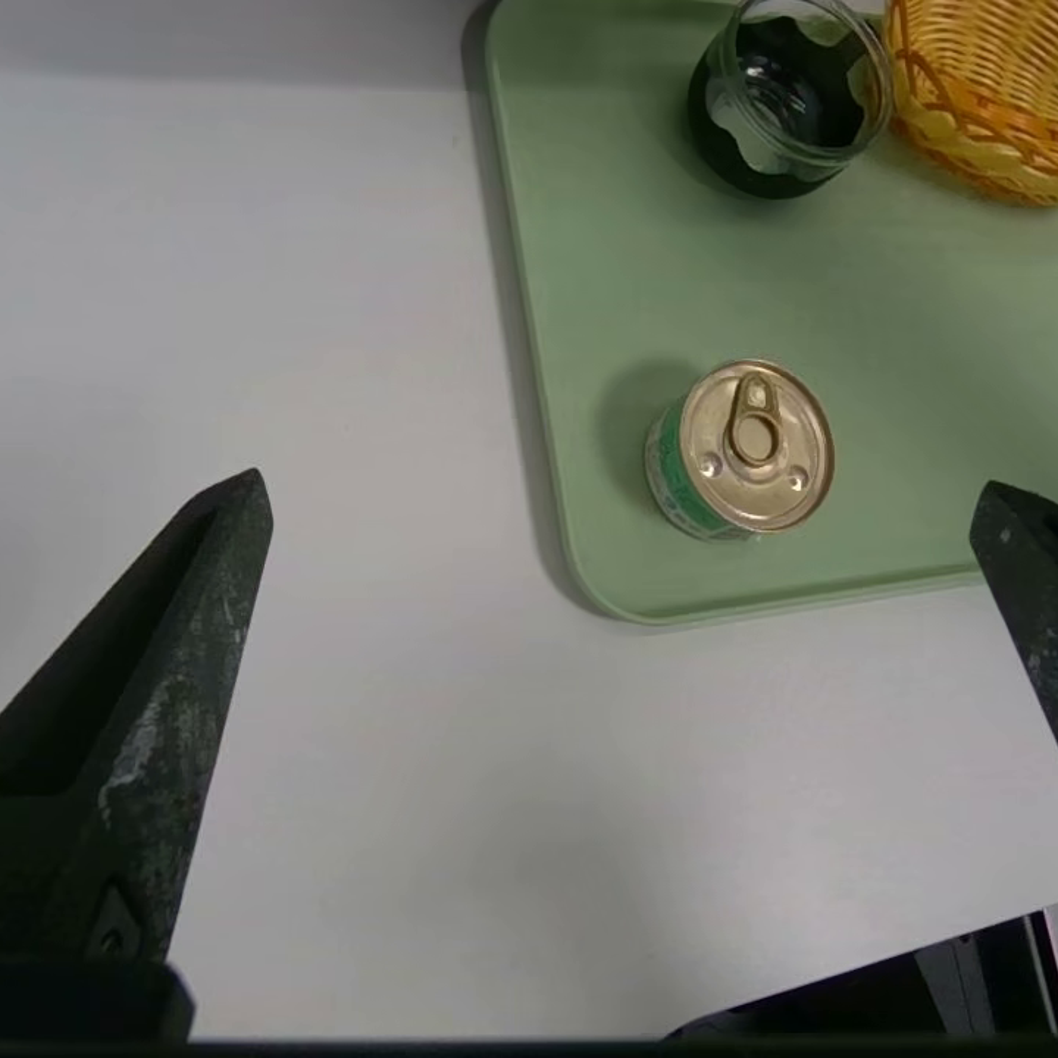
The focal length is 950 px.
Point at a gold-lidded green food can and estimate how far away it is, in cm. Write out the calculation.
Location: (739, 443)
Endpoints: (646, 466), (829, 433)
Size in the image = sqrt((829 - 646)^2 + (466 - 433)^2) = 186 px
Actual size ≈ 7.1 cm
Depth = focal length * actual size / size in the image = 950 * 7.1 / 186 = 36.3 cm
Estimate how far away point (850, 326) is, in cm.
41.8
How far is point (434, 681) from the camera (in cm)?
33.3
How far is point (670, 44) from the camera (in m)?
0.415
